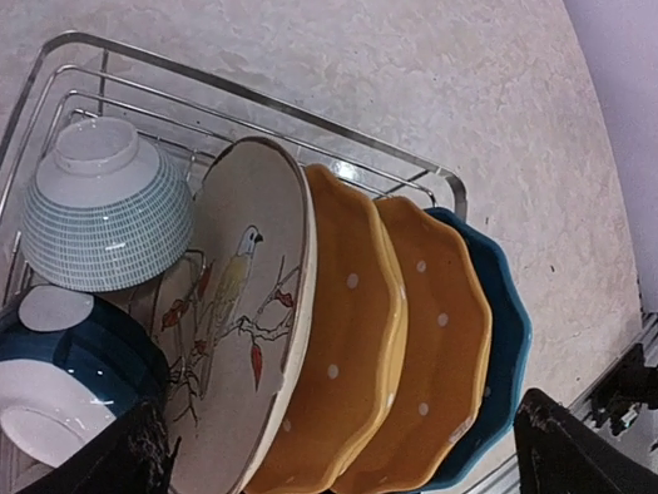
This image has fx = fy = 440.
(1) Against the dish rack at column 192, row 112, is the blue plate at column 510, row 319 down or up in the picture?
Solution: Down
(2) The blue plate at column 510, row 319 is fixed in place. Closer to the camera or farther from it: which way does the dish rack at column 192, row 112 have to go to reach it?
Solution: Closer
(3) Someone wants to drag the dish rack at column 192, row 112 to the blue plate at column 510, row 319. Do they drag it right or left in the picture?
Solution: Right
